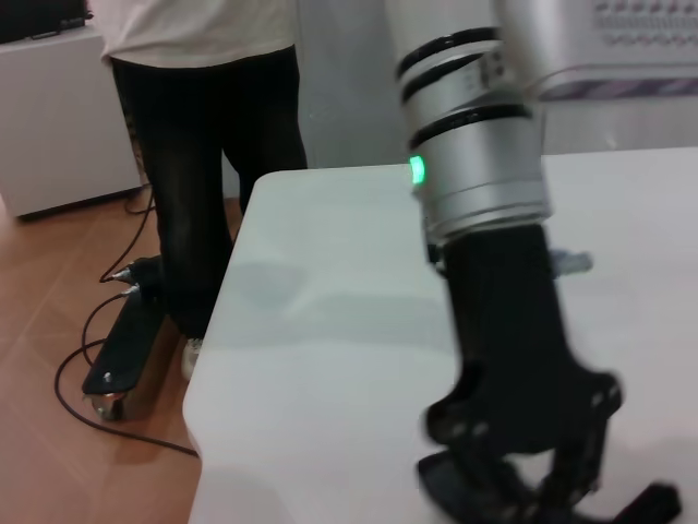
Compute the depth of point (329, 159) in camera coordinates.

1946 mm

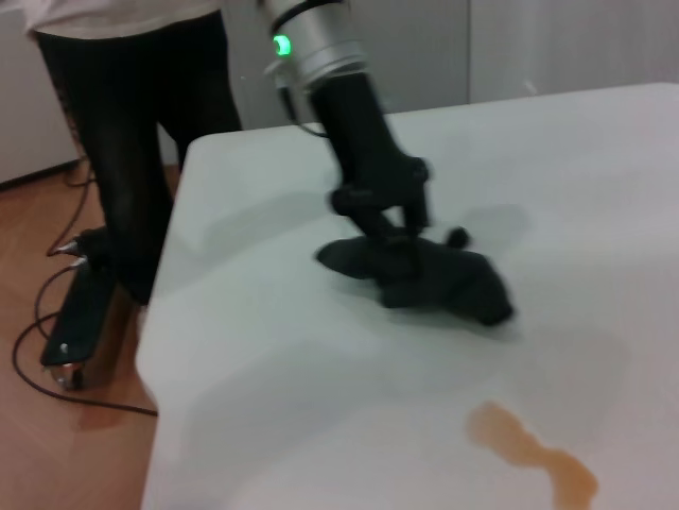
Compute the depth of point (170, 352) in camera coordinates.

454 mm

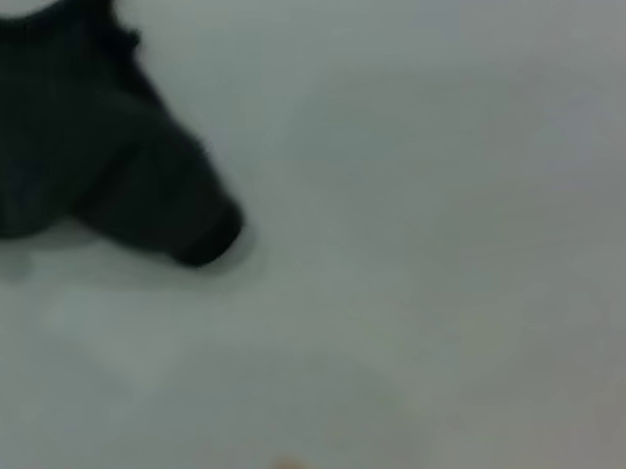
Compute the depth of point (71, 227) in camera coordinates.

347 mm

